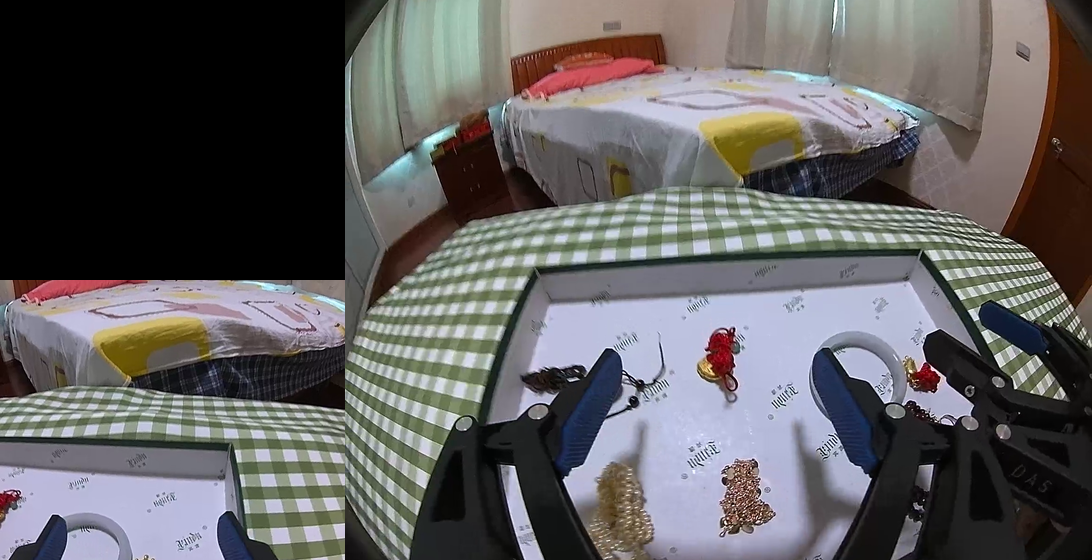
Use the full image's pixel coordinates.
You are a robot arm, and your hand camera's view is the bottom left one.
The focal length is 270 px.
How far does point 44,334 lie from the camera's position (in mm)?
624

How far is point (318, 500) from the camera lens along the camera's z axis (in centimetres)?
19.3

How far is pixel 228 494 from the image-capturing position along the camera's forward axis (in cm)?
18.7

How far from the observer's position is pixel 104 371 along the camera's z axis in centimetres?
39.4

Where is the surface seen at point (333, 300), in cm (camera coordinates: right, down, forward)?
(90.9, -68.7, 117.0)

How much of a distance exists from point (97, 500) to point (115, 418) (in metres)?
0.10

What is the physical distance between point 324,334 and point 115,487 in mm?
905

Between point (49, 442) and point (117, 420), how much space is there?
3.08 inches

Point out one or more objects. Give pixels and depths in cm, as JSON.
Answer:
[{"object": "bed", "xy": [184, 338], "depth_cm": 45.5}, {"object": "shallow white box", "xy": [81, 454], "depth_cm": 21.7}, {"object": "green checked cloth", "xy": [343, 480], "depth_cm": 21.1}]

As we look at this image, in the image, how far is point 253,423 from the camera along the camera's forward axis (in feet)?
0.95

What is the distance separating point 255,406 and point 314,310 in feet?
2.92

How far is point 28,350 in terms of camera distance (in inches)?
37.67

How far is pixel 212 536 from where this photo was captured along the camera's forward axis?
0.552ft

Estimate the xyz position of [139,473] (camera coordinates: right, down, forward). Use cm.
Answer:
(-2.7, 4.5, 22.0)

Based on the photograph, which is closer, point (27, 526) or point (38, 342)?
point (27, 526)

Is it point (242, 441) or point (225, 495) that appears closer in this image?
point (225, 495)

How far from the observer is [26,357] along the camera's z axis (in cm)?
105.6

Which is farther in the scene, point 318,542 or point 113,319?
point 113,319
